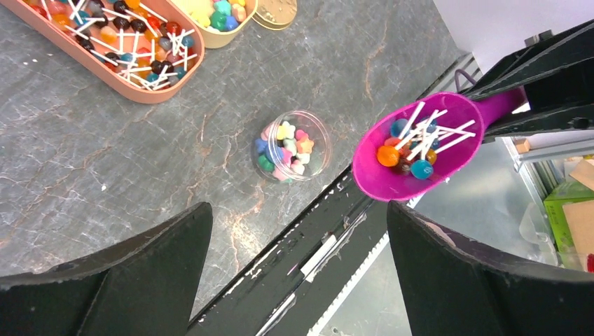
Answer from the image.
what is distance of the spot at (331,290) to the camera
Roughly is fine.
41cm
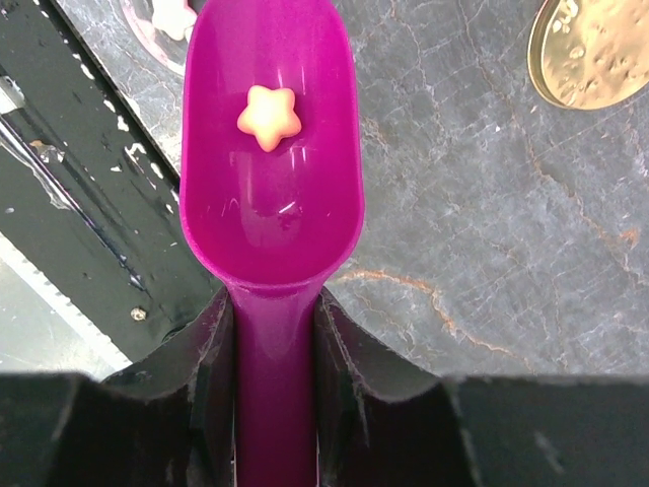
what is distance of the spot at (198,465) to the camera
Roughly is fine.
6cm
